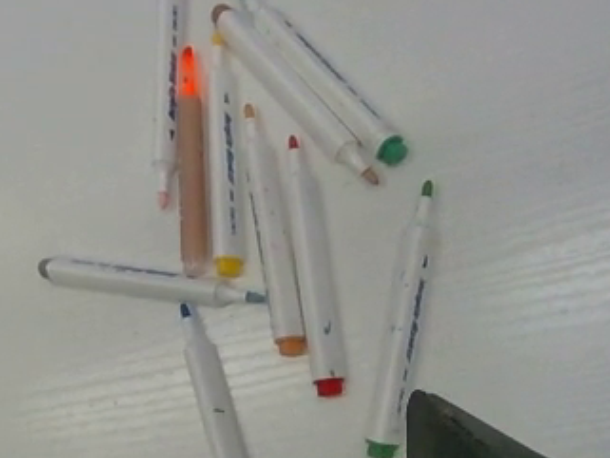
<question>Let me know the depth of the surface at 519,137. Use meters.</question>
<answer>0.313 meters</answer>
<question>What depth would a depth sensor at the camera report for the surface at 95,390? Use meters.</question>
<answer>0.334 meters</answer>
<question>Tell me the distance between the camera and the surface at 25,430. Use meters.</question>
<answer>0.338 meters</answer>
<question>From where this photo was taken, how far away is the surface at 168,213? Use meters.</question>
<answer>0.344 meters</answer>
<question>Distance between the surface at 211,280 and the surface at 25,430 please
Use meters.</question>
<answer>0.117 meters</answer>
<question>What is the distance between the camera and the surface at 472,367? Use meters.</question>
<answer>0.297 meters</answer>
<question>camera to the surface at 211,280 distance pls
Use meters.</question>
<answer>0.330 meters</answer>
